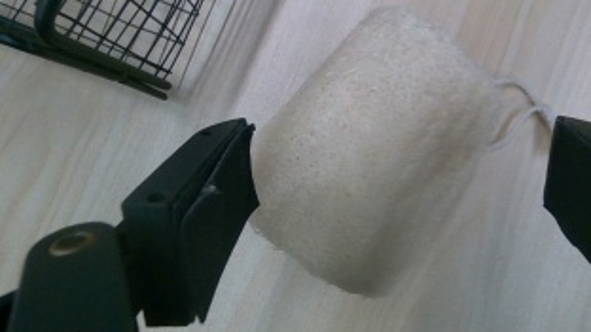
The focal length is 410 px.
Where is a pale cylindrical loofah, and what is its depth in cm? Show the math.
Position in the image: (370, 147)
Edge pixels: (292, 255), (454, 42)
Size in the image = √((454 − 292)² + (255 − 42)²) = 268 px
Real size ≈ 7.6 cm
Depth = focal length × real size ÷ size in the image = 410 × 7.6 ÷ 268 = 11.6 cm
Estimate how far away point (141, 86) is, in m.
0.133
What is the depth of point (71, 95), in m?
0.164
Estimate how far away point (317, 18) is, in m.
0.173
